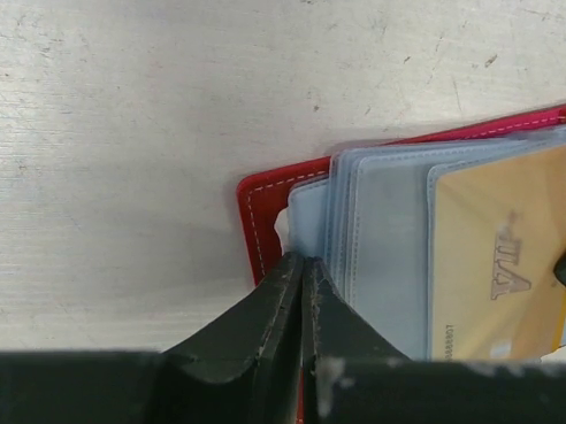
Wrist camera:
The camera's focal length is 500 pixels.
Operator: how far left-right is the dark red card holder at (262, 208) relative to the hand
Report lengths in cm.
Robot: left by 1.1 cm
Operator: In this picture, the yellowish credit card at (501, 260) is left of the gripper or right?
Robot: right
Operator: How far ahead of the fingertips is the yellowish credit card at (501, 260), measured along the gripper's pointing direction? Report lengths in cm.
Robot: 0.9 cm
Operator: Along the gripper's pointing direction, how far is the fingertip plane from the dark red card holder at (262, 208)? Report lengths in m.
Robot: 0.007 m
